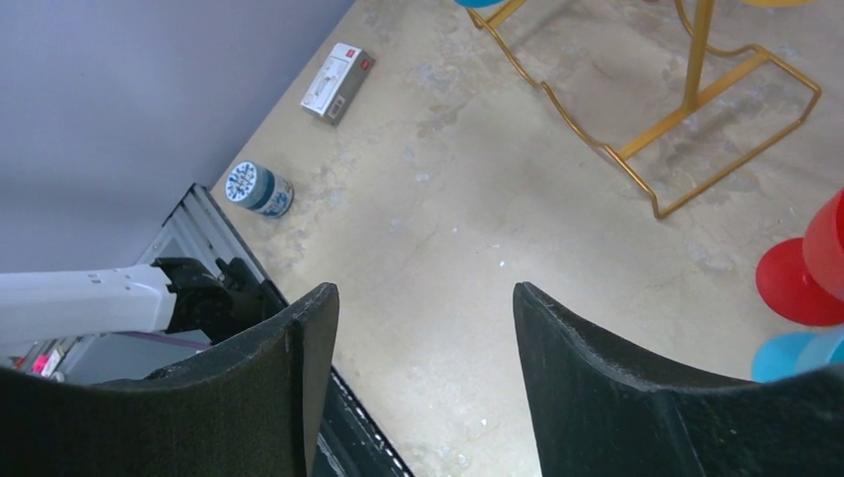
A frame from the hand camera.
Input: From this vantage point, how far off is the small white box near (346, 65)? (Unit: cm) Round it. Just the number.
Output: 61
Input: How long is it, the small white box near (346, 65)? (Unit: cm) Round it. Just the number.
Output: 11
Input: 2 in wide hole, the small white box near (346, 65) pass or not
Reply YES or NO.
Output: NO
